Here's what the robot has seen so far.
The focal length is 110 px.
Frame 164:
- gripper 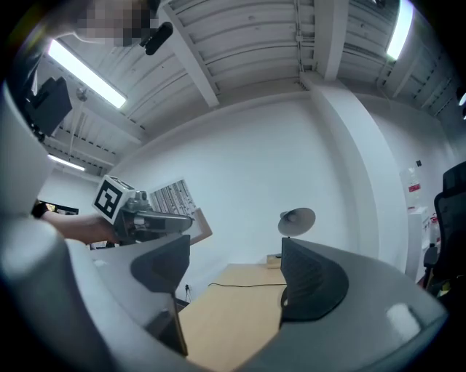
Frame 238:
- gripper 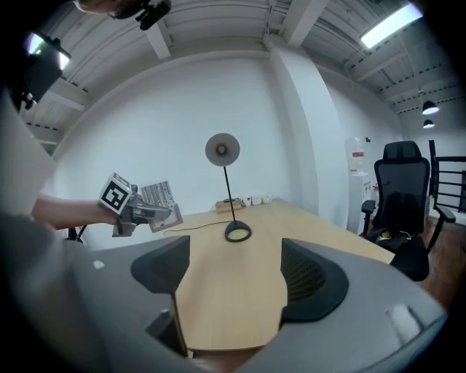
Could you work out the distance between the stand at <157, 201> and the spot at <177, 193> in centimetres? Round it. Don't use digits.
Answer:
eighty centimetres
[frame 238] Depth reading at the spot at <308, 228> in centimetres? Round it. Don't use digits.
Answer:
forty-five centimetres
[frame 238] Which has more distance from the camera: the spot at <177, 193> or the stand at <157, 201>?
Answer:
the spot at <177, 193>
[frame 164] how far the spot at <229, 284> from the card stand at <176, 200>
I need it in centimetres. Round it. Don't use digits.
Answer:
seventy-two centimetres
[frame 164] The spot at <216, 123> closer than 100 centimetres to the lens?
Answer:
no
